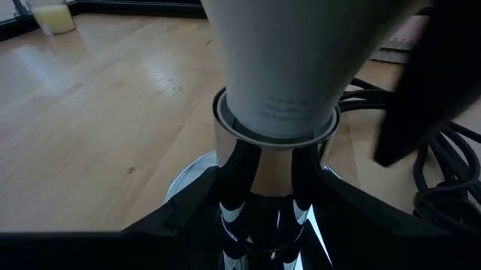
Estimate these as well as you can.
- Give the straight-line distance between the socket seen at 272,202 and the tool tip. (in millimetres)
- 23 millimetres
